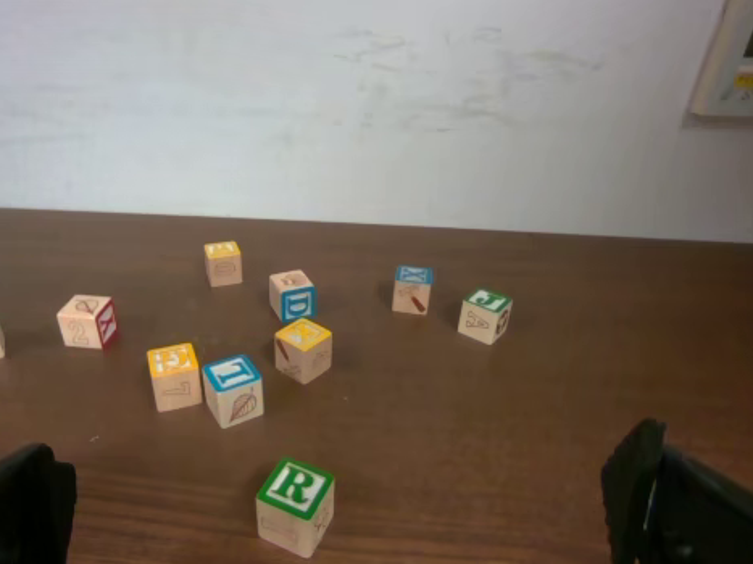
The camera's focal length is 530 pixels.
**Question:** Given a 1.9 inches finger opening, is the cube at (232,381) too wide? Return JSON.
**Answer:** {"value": false}

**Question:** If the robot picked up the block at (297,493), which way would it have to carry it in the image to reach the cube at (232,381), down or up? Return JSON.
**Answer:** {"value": "up"}

